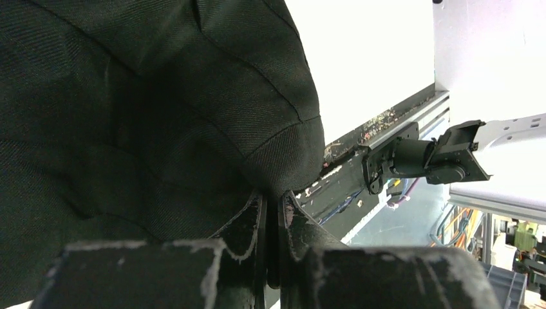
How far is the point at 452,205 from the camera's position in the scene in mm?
774

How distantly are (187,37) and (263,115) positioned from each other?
0.246 feet

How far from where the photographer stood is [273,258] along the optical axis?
11.5cm

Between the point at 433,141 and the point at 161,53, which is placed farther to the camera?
the point at 433,141

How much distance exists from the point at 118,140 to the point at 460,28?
0.725 meters

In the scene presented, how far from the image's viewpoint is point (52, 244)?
0.181 meters

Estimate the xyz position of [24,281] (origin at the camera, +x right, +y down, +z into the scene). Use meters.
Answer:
(-0.158, 0.079, 0.173)

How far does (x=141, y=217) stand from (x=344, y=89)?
1.026 feet

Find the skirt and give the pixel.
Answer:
(161, 96)

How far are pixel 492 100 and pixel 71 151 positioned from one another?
777mm

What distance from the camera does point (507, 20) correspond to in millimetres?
557

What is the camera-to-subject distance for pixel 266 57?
16.1cm

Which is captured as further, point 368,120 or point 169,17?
point 368,120

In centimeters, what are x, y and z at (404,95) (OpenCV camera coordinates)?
(24.2, -11.5, 53.0)

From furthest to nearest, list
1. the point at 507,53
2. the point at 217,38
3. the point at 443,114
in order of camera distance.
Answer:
the point at 443,114 > the point at 507,53 > the point at 217,38

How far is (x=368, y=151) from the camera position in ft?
1.477

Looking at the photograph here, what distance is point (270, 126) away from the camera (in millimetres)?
143

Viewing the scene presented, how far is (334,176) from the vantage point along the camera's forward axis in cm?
40.4
